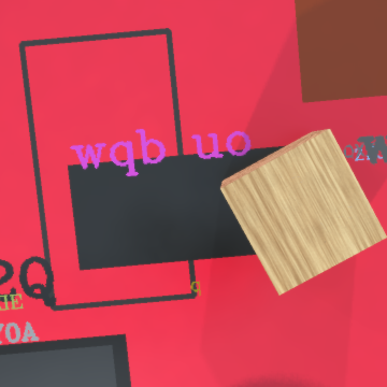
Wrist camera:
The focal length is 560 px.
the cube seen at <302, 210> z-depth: 0.227 metres
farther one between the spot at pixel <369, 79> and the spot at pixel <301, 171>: the spot at pixel <369, 79>
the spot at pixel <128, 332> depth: 0.290 metres
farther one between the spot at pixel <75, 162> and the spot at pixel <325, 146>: the spot at pixel <75, 162>
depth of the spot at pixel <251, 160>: 0.278 metres
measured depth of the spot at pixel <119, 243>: 0.286 metres
